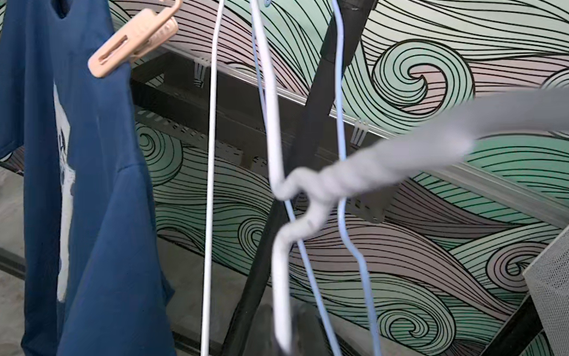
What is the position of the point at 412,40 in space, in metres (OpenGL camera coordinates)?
(0.189, 0.191, -0.523)

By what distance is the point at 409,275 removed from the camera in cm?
73.2

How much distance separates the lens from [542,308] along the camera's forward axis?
0.54 meters

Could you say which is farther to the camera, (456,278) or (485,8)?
(456,278)

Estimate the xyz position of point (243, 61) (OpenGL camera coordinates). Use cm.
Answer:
(-6.8, 18.5, -60.1)

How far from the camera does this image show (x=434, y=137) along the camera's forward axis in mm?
60

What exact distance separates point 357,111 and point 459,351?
0.50 meters

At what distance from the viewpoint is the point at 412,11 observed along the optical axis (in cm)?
50.4

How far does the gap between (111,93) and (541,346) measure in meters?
0.75

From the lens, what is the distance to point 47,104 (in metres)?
0.40

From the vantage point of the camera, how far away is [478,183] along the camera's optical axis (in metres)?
0.57

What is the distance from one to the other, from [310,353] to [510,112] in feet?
0.19

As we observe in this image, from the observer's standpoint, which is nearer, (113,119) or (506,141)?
(113,119)

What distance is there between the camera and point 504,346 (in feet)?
2.34

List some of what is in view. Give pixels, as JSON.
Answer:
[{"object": "bare white wire hanger", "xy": [320, 182]}, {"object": "empty blue hanger", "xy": [340, 97]}]

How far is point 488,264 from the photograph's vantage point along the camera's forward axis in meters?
0.67

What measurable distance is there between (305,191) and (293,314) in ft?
0.10

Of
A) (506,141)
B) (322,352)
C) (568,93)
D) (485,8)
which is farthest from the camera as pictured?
(506,141)
